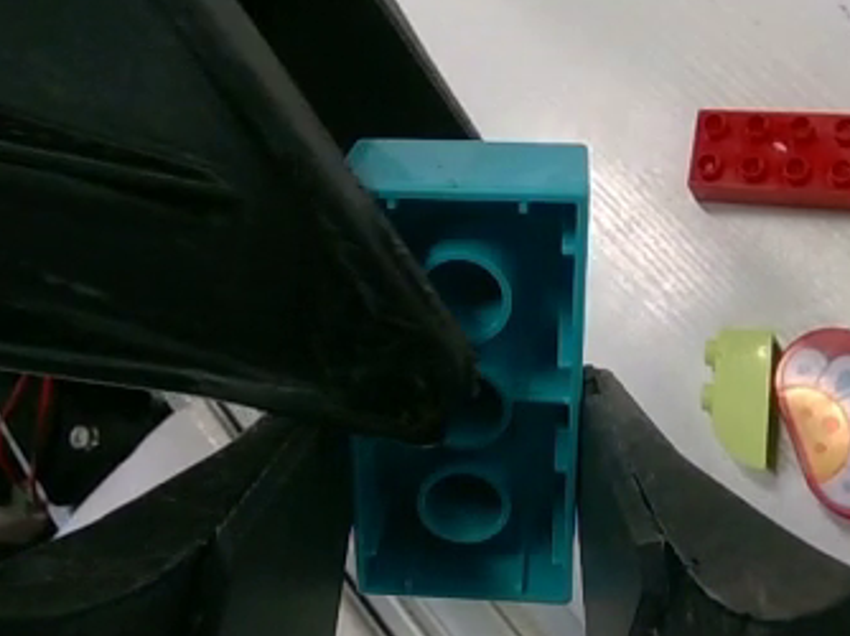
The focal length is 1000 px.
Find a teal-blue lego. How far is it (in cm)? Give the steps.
Pixel: (466, 517)
Edges: (453, 595), (470, 140)
Apparent size = √((470 - 453)² + (595 - 140)²) = 455 px
True size ≈ 6.3 cm
Depth = focal length × true size / apparent size = 1000 × 6.3 / 455 = 13.8 cm
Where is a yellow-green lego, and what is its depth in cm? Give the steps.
Pixel: (739, 398)
Edges: (736, 458), (742, 328)
Apparent size = √((742 - 736)² + (458 - 328)²) = 130 px
True size ≈ 4.4 cm
Depth = focal length × true size / apparent size = 1000 × 4.4 / 130 = 33.8 cm
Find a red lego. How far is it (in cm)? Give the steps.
Pixel: (749, 156)
Edges: (777, 203), (782, 112)
Apparent size = √((782 - 777)² + (203 - 112)²) = 91 px
True size ≈ 3.4 cm
Depth = focal length × true size / apparent size = 1000 × 3.4 / 91 = 37.4 cm
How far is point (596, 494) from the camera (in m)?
0.108
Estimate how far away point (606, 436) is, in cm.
11.2
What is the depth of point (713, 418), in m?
0.338
